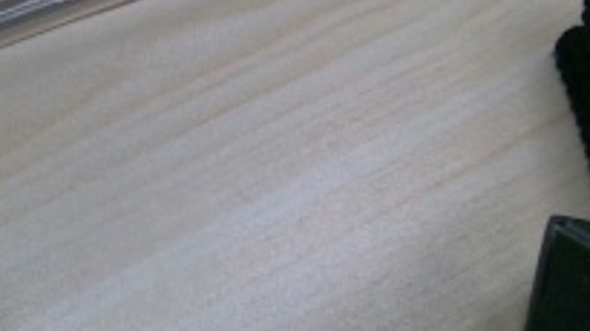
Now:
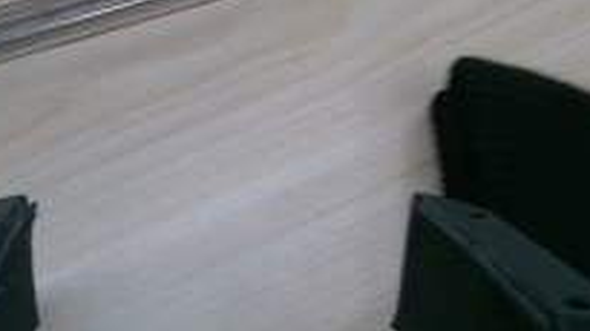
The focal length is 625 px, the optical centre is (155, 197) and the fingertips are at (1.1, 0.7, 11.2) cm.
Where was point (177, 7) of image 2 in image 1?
out of view
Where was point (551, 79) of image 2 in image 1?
out of view
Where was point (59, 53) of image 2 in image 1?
[107, 18]
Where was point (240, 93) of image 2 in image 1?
[322, 50]
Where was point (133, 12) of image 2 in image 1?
out of view
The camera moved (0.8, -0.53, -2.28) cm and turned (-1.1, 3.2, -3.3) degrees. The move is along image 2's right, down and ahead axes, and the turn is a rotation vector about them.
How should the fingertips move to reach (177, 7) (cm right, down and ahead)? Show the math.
In image 1: out of view, so can't triangulate
Estimated depth: about 15.9 cm
Right of the camera = (x - centre x) * depth / focal length = (177 - 155) * 15.9 / 625 = 0.6 cm
Down from the camera = (y - centre y) * depth / focal length = (7 - 197) * 15.9 / 625 = -4.8 cm
From the fingertips = (right, down, depth) - fingertips = (0.6, -4.8, 15.9) - (1.1, 0.7, 11.2) = (-0.5, -5.5, 4.7) cm
If I closed now, would that point be between the fingertips? no
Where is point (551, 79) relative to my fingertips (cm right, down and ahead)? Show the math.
In image 1: out of view, so can't triangulate
Estimated depth: about 14.9 cm
Right of the camera = (x - centre x) * depth / focal length = (551 - 155) * 14.9 / 625 = 9.4 cm
Down from the camera = (y - centre y) * depth / focal length = (79 - 197) * 14.9 / 625 = -2.8 cm
From the fingertips = (right, down, depth) - fingertips = (9.4, -2.8, 14.9) - (1.1, 0.7, 11.2) = (8.3, -3.5, 3.7) cm
If I closed now, would that point be between the fingertips? no
